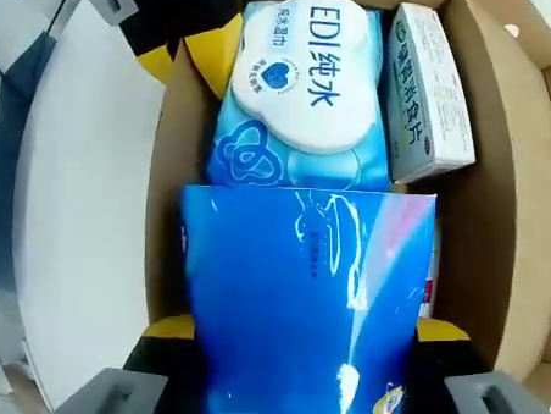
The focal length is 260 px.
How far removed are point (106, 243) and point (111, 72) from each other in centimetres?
16.3

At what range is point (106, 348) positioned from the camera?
170 mm

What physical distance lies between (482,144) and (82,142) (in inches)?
11.95

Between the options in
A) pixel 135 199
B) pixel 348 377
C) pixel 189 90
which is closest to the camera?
pixel 348 377

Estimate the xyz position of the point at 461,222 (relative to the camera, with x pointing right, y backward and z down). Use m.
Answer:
(0.103, -0.116, 0.009)

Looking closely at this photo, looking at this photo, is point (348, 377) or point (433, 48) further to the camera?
point (433, 48)

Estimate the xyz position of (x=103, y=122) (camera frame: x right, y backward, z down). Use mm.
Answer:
(-158, -186, -75)

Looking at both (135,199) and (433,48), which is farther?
(135,199)

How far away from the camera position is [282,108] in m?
0.114

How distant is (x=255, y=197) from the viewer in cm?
8.6

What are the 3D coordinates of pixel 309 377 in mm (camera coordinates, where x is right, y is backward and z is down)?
(10, -74, 58)

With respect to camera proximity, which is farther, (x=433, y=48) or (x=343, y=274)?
(x=433, y=48)

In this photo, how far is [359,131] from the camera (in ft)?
0.361

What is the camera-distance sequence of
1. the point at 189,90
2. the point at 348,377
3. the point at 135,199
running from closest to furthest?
the point at 348,377
the point at 189,90
the point at 135,199

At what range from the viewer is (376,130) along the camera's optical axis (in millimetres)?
117

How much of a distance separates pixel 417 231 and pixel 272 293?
0.179ft

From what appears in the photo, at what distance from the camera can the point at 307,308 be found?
77 millimetres

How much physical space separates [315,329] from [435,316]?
0.346 feet

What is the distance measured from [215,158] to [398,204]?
88 millimetres

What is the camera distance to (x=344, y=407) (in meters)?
0.071

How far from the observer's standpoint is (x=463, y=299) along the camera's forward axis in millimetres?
105

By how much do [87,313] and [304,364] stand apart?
0.697ft

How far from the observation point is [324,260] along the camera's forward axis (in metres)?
0.080
